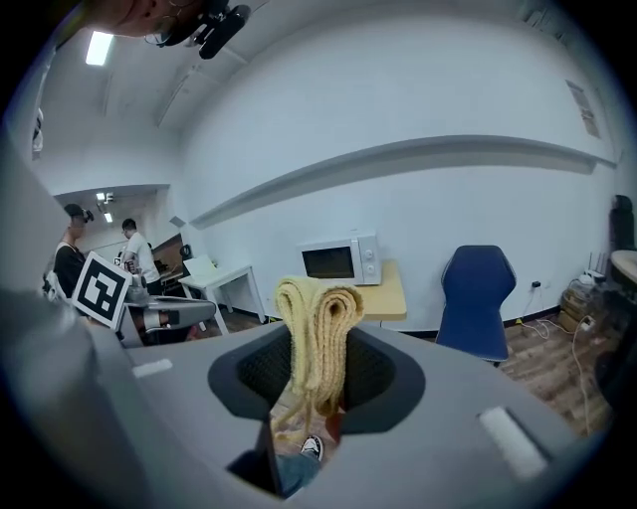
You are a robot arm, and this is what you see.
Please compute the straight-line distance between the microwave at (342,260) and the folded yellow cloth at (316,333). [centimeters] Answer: 67.6 centimeters.
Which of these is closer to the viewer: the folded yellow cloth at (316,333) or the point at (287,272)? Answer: The folded yellow cloth at (316,333).
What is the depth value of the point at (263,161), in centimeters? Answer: 111.6 centimeters.
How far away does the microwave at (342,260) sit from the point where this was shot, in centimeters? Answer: 75.0 centimeters.
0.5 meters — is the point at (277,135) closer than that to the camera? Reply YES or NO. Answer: NO.
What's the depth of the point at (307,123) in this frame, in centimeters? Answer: 90.0 centimeters.
